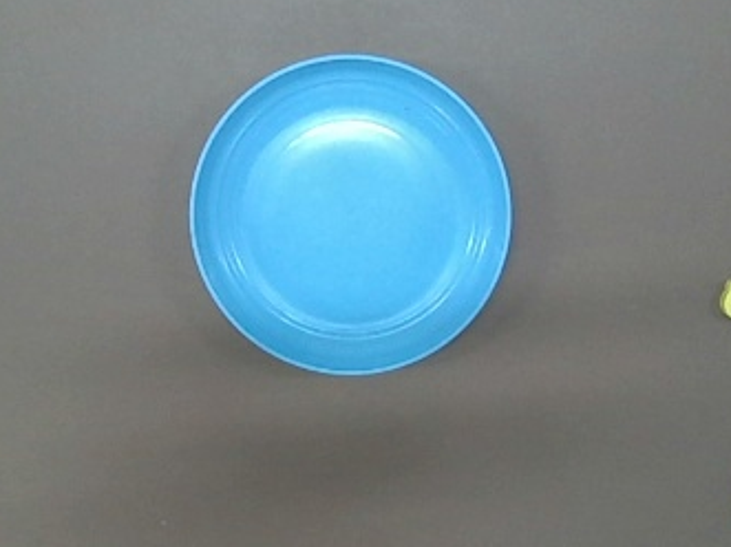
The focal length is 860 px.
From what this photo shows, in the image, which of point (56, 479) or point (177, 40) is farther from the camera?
point (56, 479)

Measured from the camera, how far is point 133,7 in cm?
53.0

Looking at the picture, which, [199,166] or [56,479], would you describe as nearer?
[199,166]

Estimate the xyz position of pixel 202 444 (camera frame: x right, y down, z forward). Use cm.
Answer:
(-11.1, 11.6, 57.4)

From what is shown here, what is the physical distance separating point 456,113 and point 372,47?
0.068 meters

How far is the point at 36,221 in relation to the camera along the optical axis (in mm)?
550

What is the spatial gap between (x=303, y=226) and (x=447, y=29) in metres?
0.151

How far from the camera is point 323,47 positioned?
1.757ft

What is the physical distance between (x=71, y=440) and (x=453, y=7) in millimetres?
378

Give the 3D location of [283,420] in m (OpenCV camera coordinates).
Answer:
(-0.055, 0.099, 0.572)

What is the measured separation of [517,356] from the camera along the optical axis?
0.567 meters

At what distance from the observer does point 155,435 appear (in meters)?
0.573

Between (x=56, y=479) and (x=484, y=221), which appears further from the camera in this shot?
(x=56, y=479)

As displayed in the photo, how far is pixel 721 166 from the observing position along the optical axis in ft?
1.803

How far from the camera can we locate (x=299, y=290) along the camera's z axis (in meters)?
0.551

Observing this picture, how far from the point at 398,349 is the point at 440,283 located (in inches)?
1.98

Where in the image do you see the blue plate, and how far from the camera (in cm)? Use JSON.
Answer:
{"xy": [350, 212], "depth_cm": 54.6}

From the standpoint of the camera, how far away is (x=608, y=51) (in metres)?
0.538
